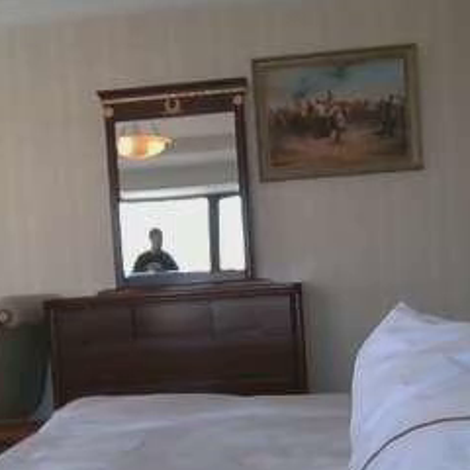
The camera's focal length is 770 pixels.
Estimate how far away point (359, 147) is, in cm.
374.6
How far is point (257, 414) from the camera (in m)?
1.622
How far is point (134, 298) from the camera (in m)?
3.416
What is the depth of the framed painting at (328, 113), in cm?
367.7
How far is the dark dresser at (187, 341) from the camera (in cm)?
345.0
